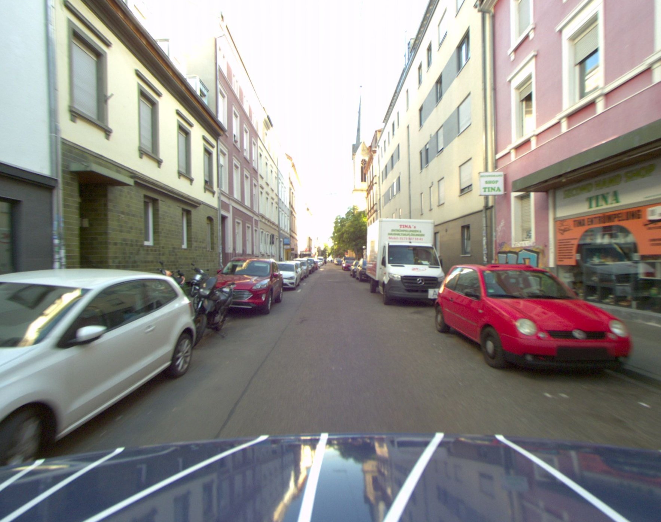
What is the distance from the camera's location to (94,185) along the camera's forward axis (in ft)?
27.0

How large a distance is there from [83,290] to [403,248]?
10.1 meters

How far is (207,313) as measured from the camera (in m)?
6.33

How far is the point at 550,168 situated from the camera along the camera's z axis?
9.44 meters

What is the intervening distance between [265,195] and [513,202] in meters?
22.7

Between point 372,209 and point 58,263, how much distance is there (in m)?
44.3

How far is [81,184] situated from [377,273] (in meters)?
9.62

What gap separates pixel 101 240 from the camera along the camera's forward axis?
864 centimetres

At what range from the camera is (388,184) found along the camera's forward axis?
3550 centimetres

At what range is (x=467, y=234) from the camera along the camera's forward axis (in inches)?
630

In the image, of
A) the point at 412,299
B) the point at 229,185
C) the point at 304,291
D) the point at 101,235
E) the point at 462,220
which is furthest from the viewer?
the point at 229,185

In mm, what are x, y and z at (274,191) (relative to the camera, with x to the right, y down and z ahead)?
(-5776, -7091, 34710)

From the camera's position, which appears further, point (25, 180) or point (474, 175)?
point (474, 175)

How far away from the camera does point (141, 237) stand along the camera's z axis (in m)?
10.2

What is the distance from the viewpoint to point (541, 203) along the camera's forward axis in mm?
9870

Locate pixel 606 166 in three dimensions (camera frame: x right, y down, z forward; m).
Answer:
(5.15, -1.76, 6.46)

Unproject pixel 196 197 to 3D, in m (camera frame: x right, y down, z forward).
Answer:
(-5.82, -2.76, 14.67)

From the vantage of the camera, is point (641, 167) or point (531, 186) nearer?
point (641, 167)

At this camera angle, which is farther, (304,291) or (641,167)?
(304,291)

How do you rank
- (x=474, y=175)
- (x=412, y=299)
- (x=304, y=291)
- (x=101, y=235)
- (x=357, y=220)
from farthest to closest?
(x=357, y=220) > (x=304, y=291) > (x=474, y=175) > (x=412, y=299) > (x=101, y=235)

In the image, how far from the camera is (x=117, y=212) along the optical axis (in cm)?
916

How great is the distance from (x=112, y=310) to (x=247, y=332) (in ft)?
16.1

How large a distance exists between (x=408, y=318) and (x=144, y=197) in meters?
8.76
